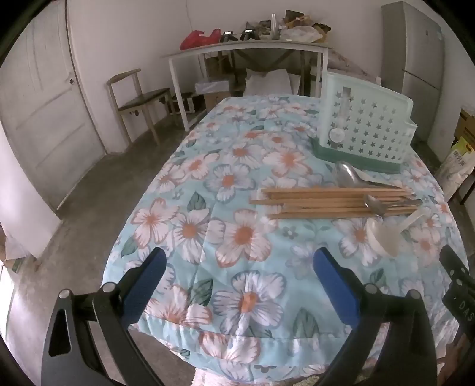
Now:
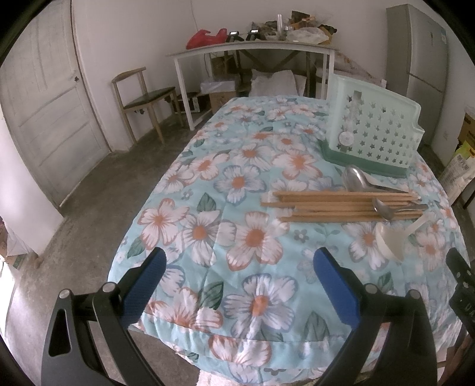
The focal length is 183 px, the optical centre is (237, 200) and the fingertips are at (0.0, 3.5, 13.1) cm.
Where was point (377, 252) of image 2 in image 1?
[368, 248]
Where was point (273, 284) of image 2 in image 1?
[261, 281]
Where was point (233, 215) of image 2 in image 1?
[223, 213]
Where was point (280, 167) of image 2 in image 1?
[270, 165]
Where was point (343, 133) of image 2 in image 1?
[333, 129]
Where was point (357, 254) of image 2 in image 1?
[348, 251]
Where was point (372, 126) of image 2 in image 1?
[362, 122]
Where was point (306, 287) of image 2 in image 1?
[295, 284]
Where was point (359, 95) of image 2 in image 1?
[348, 91]
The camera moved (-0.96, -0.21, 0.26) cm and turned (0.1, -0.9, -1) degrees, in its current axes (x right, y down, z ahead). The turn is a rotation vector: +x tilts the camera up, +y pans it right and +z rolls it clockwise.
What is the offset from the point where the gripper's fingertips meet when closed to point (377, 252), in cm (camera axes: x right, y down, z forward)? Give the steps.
Match in image 1: (368, 248)
Lens distortion: too large to triangulate
Depth by eye ≈ 15.9 cm
Right of the camera ≈ 16.1 cm
Down from the camera ≈ 6.0 cm
Offset = (right, down, depth) - fingertips = (16.1, 6.0, 15.9) - (0.0, 3.5, 13.1) = (16.1, 2.5, 2.8) cm
Between the fingers? no
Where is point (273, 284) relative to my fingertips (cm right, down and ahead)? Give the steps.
Match in image 1: (261, 281)
Lens distortion: too large to triangulate
Depth by eye ≈ 15.6 cm
Right of the camera ≈ 3.4 cm
Down from the camera ≈ 7.9 cm
Offset = (right, down, depth) - fingertips = (3.4, 7.9, 15.6) - (0.0, 3.5, 13.1) = (3.4, 4.4, 2.5) cm
Between the fingers? no
